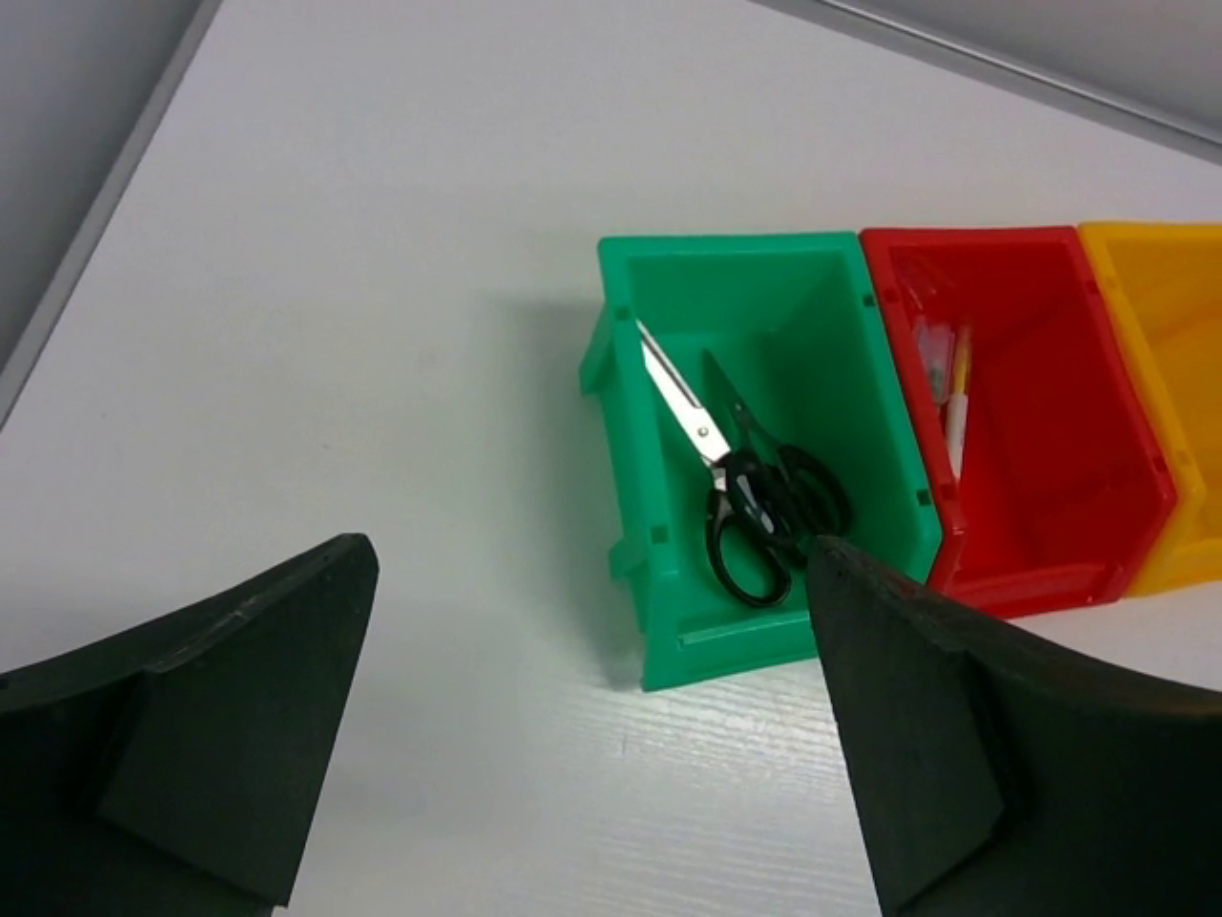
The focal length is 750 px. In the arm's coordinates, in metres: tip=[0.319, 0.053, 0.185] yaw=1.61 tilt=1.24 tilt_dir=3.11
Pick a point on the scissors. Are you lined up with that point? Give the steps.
Scissors: pixel (749, 497)
Going straight down, the gripper lands at: (519, 650)
Gap right in the picture ≈ 0.094 m
Gap up in the picture ≈ 0.063 m
Picture right, in the arm's axes = (cos(yaw), sin(yaw)) = (cos(1.61), sin(1.61)) = (-0.039, 0.999)
Picture up, in the arm's axes = (-sin(yaw), cos(yaw)) = (-0.999, -0.039)
Move = gap right · picture right + gap up · picture up = 0.094 · (-0.039, 0.999) + 0.063 · (-0.999, -0.039) = (-0.067, 0.091) m
New position = tip + move = (0.319, 0.053) + (-0.067, 0.091) = (0.252, 0.144) m
Distance to move = √((-0.067)² + 0.091²) = 0.113 m
Lined up (within 0.02 m)? 0.113 ≥ 0.02, so no
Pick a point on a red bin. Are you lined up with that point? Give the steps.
Red bin: pixel (1054, 514)
Going straight down, the gripper lands at: (519, 650)
Gap right in the picture ≈ 0.253 m
Gap up in the picture ≈ 0.066 m
Picture right, in the arm's axes = (cos(yaw), sin(yaw)) = (cos(1.61), sin(1.61)) = (-0.039, 0.999)
Picture up, in the arm's axes = (-sin(yaw), cos(yaw)) = (-0.999, -0.039)
Move = gap right · picture right + gap up · picture up = 0.253 · (-0.039, 0.999) + 0.066 · (-0.999, -0.039) = (-0.076, 0.250) m
New position = tip + move = (0.319, 0.053) + (-0.076, 0.250) = (0.243, 0.303) m
Distance to move = √((-0.076)² + 0.250²) = 0.261 m
Lined up (within 0.02 m)? 0.261 ≥ 0.02, so no
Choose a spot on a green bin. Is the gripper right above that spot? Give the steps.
Green bin: pixel (783, 306)
Going straight down, the gripper lands at: (519, 650)
Gap right in the picture ≈ 0.113 m
Gap up in the picture ≈ 0.156 m
Picture right, in the arm's axes = (cos(yaw), sin(yaw)) = (cos(1.61), sin(1.61)) = (-0.039, 0.999)
Picture up, in the arm's axes = (-sin(yaw), cos(yaw)) = (-0.999, -0.039)
Move = gap right · picture right + gap up · picture up = 0.113 · (-0.039, 0.999) + 0.156 · (-0.999, -0.039) = (-0.160, 0.107) m
New position = tip + move = (0.319, 0.053) + (-0.160, 0.107) = (0.159, 0.160) m
Distance to move = √((-0.160)² + 0.107²) = 0.192 m
Lined up (within 0.02 m)? 0.192 ≥ 0.02, so no
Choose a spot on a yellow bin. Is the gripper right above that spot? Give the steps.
Yellow bin: pixel (1156, 268)
Going straight down, the gripper lands at: (519, 650)
Gap right in the picture ≈ 0.312 m
Gap up in the picture ≈ 0.190 m
Picture right, in the arm's axes = (cos(yaw), sin(yaw)) = (cos(1.61), sin(1.61)) = (-0.039, 0.999)
Picture up, in the arm's axes = (-sin(yaw), cos(yaw)) = (-0.999, -0.039)
Move = gap right · picture right + gap up · picture up = 0.312 · (-0.039, 0.999) + 0.190 · (-0.999, -0.039) = (-0.202, 0.304) m
New position = tip + move = (0.319, 0.053) + (-0.202, 0.304) = (0.117, 0.357) m
Distance to move = √((-0.202)² + 0.304²) = 0.365 m
Lined up (within 0.02 m)? 0.365 ≥ 0.02, so no
